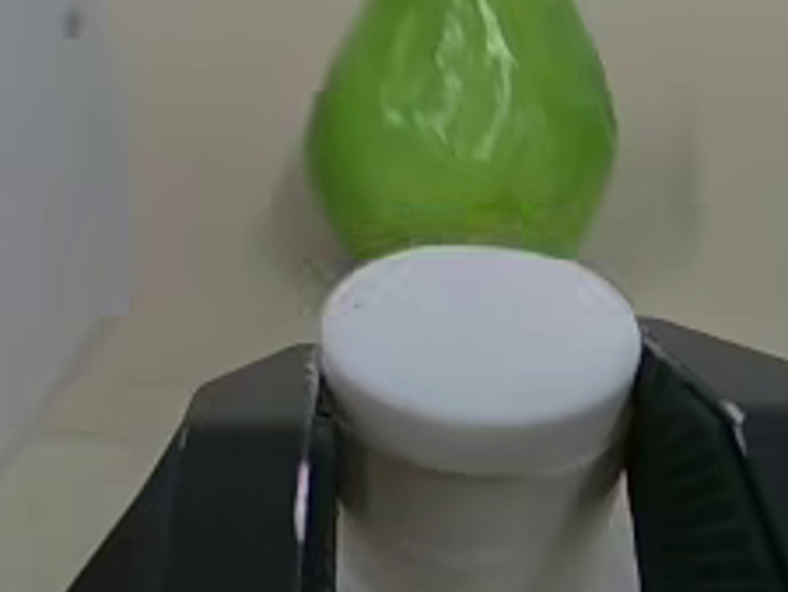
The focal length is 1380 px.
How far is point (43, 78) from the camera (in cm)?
26.6
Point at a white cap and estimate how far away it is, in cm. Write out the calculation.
Location: (474, 362)
Edges: (323, 360), (639, 360)
Apparent size = 639 - 323 = 316 px
Actual size ≈ 2.1 cm
Depth = focal length · actual size / apparent size = 1380 · 2.1 / 316 = 9.2 cm
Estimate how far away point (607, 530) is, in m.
0.099
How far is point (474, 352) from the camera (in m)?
0.091
